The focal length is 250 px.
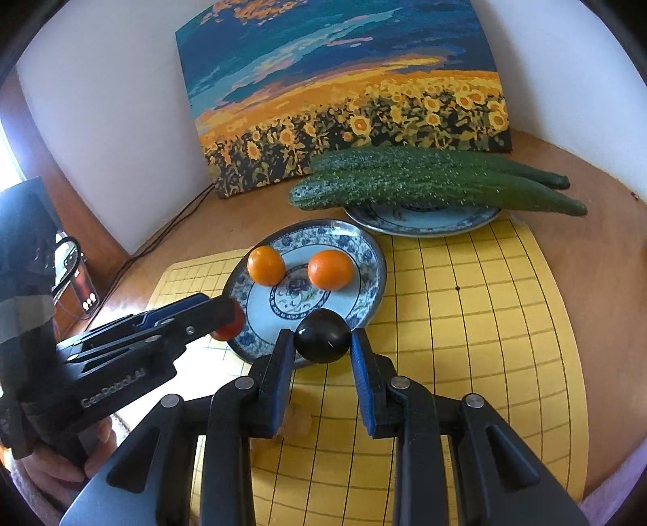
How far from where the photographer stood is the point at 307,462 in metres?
0.122

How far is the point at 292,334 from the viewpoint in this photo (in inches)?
4.67

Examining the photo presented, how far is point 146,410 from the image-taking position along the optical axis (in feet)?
0.584

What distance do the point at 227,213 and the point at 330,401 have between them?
1.103 ft

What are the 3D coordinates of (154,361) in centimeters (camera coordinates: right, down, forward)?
(-6.8, 3.6, 7.8)

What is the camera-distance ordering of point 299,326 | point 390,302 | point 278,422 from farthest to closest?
point 390,302
point 299,326
point 278,422

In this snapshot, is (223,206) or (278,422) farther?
(223,206)

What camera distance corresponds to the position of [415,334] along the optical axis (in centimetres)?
15.6

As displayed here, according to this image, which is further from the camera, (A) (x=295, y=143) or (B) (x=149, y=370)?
(A) (x=295, y=143)

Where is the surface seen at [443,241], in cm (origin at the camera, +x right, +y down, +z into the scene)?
(10.3, -2.6, 19.6)

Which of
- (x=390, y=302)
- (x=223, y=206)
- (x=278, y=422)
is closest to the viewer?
(x=278, y=422)

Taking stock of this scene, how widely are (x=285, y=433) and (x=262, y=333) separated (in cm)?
8.9

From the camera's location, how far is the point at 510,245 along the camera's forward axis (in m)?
0.168

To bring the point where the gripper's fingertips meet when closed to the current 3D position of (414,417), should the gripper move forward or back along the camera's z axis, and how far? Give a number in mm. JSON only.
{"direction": "back", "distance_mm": 69}

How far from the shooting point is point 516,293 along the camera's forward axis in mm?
143

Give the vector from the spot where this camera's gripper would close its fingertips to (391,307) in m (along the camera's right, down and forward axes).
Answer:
(0.048, -0.011, 0.046)

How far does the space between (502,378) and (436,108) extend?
1.048 feet

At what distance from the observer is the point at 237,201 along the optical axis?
39.3 cm

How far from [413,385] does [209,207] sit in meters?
0.462

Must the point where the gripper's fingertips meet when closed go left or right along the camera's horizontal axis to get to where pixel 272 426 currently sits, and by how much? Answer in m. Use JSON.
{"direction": "left", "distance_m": 0.017}

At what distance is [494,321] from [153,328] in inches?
8.14

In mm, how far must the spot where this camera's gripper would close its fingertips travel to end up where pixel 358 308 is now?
54

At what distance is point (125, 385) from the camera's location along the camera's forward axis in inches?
2.52

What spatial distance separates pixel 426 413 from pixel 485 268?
14.8 centimetres

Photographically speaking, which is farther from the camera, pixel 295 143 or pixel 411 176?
pixel 295 143

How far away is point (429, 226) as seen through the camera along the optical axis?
202 mm

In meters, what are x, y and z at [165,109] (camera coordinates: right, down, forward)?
(-0.323, -0.330, 0.347)
